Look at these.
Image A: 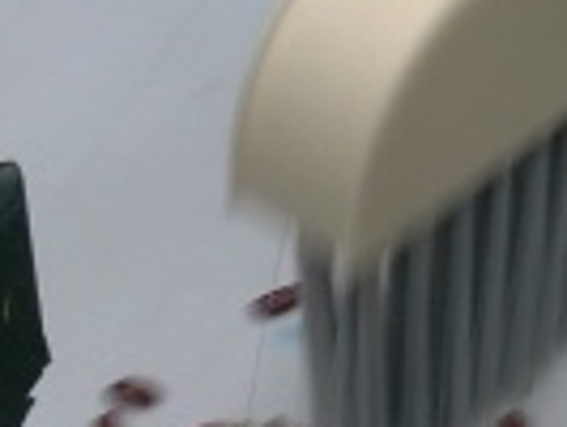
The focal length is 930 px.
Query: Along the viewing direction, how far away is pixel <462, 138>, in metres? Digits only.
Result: 0.128
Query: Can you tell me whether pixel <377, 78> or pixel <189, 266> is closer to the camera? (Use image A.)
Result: pixel <377, 78>
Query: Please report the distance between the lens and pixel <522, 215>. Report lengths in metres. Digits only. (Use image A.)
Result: 0.153
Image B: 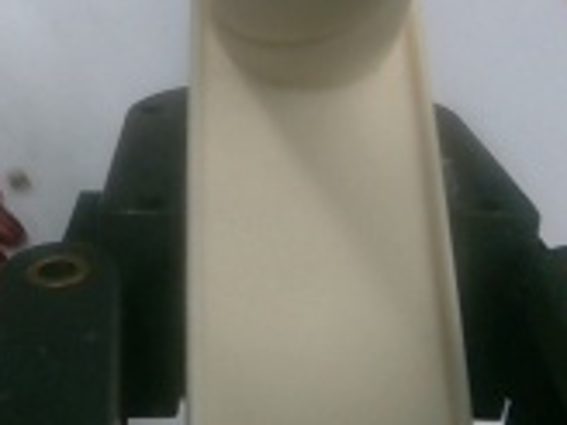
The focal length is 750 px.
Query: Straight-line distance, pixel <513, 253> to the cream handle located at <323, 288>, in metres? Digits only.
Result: 0.021
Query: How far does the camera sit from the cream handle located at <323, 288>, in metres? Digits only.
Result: 0.079
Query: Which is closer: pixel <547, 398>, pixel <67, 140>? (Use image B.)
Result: pixel <547, 398>
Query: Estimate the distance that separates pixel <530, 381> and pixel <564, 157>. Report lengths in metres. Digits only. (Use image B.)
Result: 0.249
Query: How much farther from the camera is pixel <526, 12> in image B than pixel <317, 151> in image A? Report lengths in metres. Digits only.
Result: 0.229
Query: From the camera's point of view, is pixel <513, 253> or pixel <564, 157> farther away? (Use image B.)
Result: pixel <564, 157>
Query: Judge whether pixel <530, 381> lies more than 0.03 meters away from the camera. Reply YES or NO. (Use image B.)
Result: YES
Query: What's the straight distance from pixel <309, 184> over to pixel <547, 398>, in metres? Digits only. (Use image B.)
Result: 0.031
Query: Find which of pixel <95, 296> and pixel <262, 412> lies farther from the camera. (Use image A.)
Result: pixel <95, 296>
